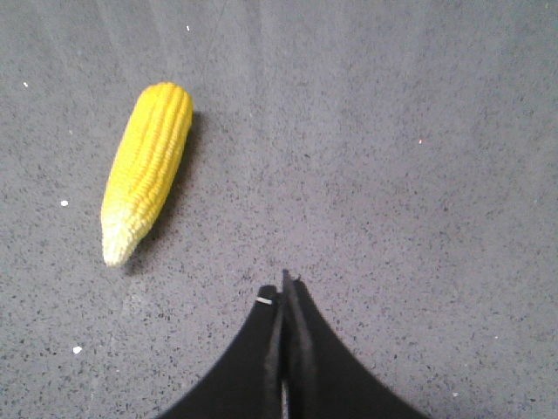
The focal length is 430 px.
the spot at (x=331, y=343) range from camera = 3in.
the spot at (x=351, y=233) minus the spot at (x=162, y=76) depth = -5in.
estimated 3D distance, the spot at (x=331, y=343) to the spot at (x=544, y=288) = 11in.
